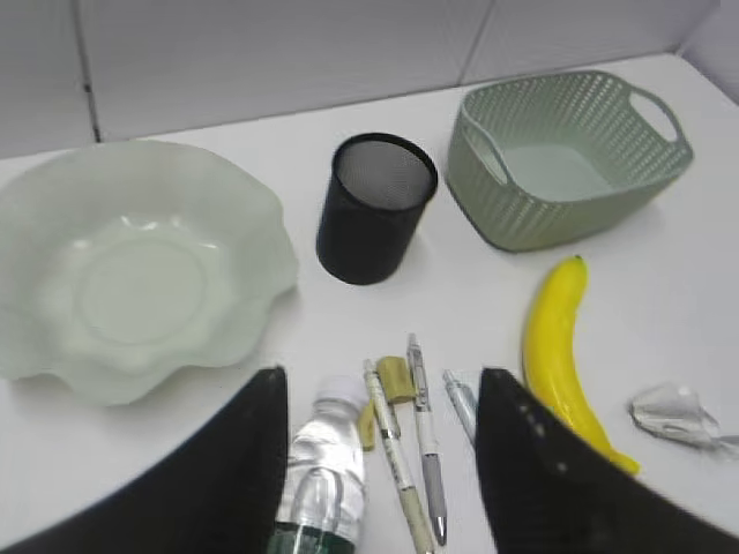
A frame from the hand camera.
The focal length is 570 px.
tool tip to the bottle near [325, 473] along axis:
16 cm
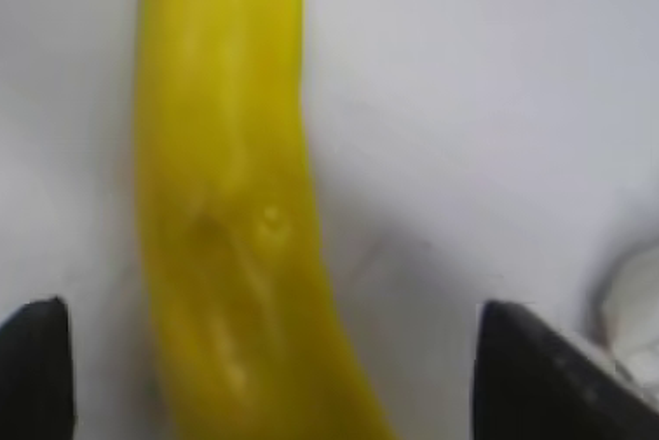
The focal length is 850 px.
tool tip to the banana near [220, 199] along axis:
3 cm
